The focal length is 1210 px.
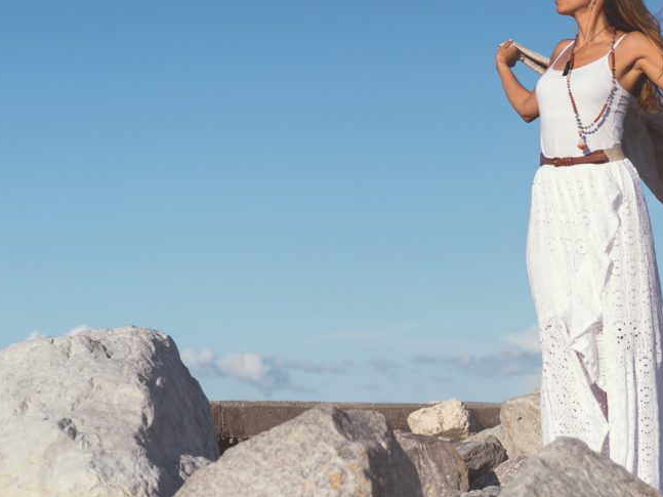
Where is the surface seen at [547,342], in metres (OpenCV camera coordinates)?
(0.97, 0.42, 5.36)

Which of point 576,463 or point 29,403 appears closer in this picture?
point 576,463

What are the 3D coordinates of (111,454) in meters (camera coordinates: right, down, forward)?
(-0.84, 0.79, 4.70)

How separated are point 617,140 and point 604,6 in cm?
65

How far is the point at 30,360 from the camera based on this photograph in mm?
5215

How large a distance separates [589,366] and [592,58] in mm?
1387

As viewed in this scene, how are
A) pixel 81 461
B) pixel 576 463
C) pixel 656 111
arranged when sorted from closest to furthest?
pixel 576 463 < pixel 81 461 < pixel 656 111

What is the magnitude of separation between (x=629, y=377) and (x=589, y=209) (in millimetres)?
750

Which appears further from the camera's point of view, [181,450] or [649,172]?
[649,172]

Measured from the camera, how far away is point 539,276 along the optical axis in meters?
5.38

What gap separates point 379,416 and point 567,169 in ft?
5.63

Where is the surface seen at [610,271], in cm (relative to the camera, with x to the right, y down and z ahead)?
(121, 10, 518)

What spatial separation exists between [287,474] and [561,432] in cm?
199

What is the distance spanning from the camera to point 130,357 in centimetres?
529

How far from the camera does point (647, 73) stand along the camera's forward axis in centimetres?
531

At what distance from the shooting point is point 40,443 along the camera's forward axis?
15.7 ft

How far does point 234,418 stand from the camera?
811 cm

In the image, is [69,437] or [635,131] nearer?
[69,437]

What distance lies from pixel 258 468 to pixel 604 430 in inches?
78.1

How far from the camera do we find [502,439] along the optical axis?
8161mm

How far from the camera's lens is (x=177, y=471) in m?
4.93

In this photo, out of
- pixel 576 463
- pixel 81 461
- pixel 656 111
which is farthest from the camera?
pixel 656 111

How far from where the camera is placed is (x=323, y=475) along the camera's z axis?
146 inches
